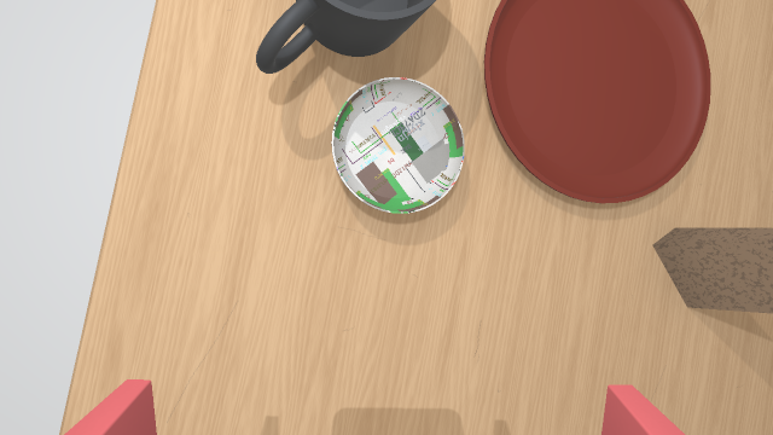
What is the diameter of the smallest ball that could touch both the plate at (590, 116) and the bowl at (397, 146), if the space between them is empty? roughly 30 mm
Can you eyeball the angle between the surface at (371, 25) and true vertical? roughly 6°
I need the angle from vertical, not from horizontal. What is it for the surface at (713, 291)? roughly 10°
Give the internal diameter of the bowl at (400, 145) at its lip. roughly 83 mm
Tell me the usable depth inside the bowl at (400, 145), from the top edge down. roughly 18 mm
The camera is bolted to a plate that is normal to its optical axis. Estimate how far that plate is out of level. roughly 12°
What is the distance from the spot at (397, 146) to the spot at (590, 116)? roughly 149 mm
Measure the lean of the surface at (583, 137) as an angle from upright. roughly 90°
